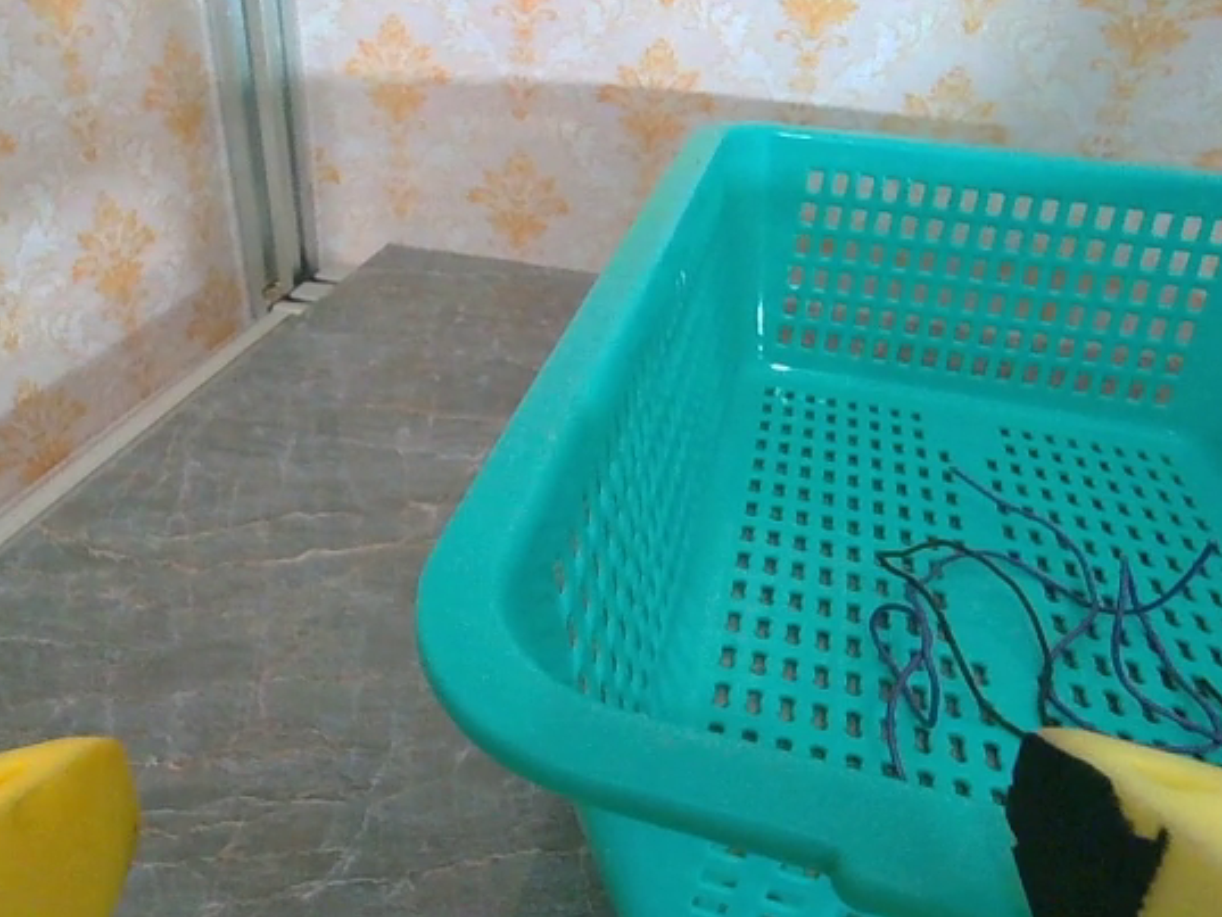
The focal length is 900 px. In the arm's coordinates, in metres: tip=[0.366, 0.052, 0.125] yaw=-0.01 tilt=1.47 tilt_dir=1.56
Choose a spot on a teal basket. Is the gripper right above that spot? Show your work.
Teal basket: pixel (522, 656)
Where the gripper would land: below the image
Gap right in the image: about -0.005 m
Gap up in the image: about 0.025 m
Image right, in the arm's axes = (cos(yaw), sin(yaw)) = (cos(-0.01), sin(-0.01)) = (1.000, -0.010)
Image up, in the arm's axes = (-sin(yaw), cos(yaw)) = (0.010, 1.000)
Move = gap right * image right + gap up * image up = -0.005 * (1.000, -0.010) + 0.025 * (0.010, 1.000) = (-0.005, 0.025) m
New position = tip + move = (0.366, 0.052) + (-0.005, 0.025) = (0.361, 0.077) m
Length of the move = sqrt((-0.005)^2 + 0.025^2) = 0.025 m
Lined up (within 0.02 m)? 0.025 >= 0.02, so no
